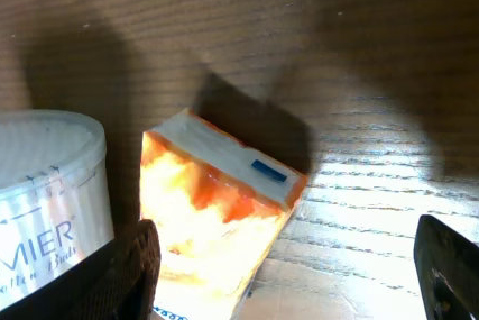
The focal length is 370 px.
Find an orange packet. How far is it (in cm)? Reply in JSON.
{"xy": [210, 210], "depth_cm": 10.8}
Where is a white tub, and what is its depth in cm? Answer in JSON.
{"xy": [8, 197], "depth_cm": 10.8}
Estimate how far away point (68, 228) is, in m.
0.125
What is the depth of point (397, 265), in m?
0.122
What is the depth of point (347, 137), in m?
0.117
